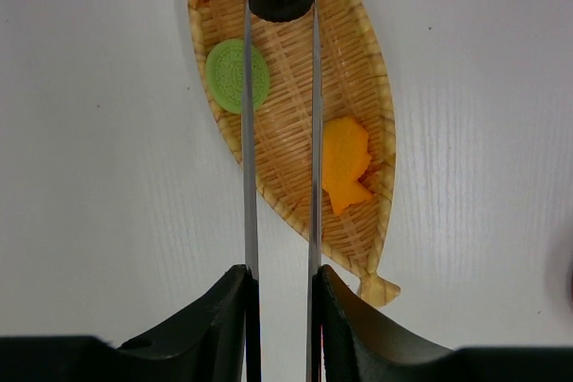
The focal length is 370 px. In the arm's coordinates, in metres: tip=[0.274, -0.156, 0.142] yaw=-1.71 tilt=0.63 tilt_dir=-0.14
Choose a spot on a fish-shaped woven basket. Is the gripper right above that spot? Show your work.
Fish-shaped woven basket: at (356, 91)
Going straight down, the gripper lands at: (283, 220)
Error right in the picture ≈ 0.046 m
Error up in the picture ≈ 0.081 m
Picture right, in the arm's axes = (cos(yaw), sin(yaw)) = (cos(-1.71), sin(-1.71)) = (-0.139, -0.990)
Picture up, in the arm's axes = (-sin(yaw), cos(yaw)) = (0.990, -0.139)
Move = error right × picture right + error up × picture up = 0.046 × (-0.139, -0.990) + 0.081 × (0.990, -0.139) = (0.074, -0.057) m
Target = tip + move = (0.274, -0.156) + (0.074, -0.057) = (0.348, -0.213) m
Distance to move = √(0.074² + (-0.057)²) = 0.093 m
Lined up (within 0.02 m)? 0.093 ≥ 0.02, so no
